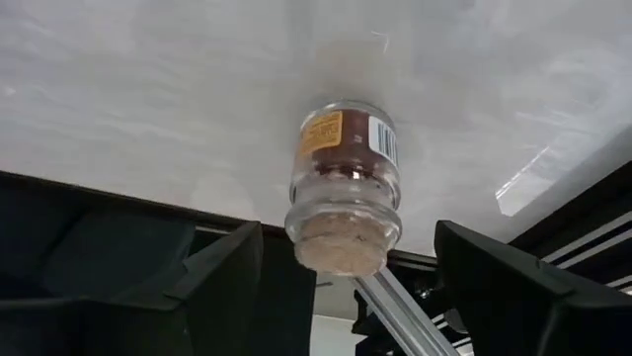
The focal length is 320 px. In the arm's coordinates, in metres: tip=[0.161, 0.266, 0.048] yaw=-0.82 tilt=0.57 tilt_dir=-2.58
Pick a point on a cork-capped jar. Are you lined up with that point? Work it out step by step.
Cork-capped jar: pixel (345, 188)
Going straight down, the gripper lands at: (353, 233)
Offset right in the image ≈ -0.004 m
Offset up in the image ≈ 0.007 m
Image right, in the arm's axes = (cos(yaw), sin(yaw)) = (cos(-0.82), sin(-0.82)) = (0.682, -0.731)
Image up, in the arm's axes = (-sin(yaw), cos(yaw)) = (0.731, 0.682)
Move = offset right · image right + offset up · image up = -0.004 · (0.682, -0.731) + 0.007 · (0.731, 0.682) = (0.002, 0.008) m
Target = tip + move = (0.161, 0.266) + (0.002, 0.008) = (0.163, 0.274) m
Distance to move = √(0.002² + 0.008²) = 0.008 m
Lined up (within 0.02 m)? 0.008 < 0.02, so yes
